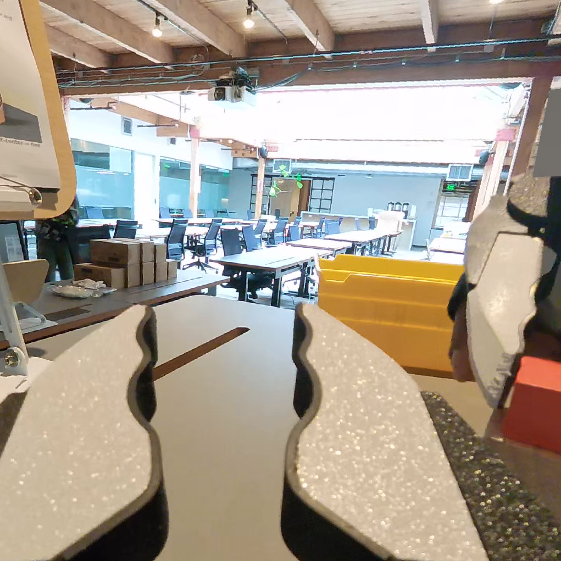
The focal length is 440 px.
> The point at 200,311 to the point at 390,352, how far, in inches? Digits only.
12.0
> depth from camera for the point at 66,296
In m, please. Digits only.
2.337
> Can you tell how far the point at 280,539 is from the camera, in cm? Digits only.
21.8
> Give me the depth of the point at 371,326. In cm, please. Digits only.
51.4
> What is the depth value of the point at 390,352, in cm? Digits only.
51.8
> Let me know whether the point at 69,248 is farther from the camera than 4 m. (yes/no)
no
